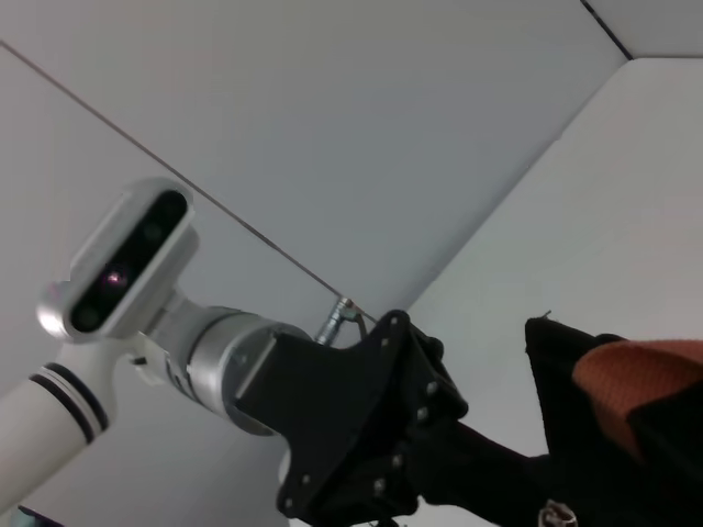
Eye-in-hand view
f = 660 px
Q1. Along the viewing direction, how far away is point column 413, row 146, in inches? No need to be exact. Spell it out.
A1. twenty-nine inches

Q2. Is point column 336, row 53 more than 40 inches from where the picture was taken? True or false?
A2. false

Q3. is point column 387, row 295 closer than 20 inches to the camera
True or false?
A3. false

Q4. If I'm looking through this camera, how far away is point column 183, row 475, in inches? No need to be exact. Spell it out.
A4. thirty-one inches

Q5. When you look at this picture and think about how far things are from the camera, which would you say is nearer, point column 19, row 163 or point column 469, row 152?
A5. point column 19, row 163

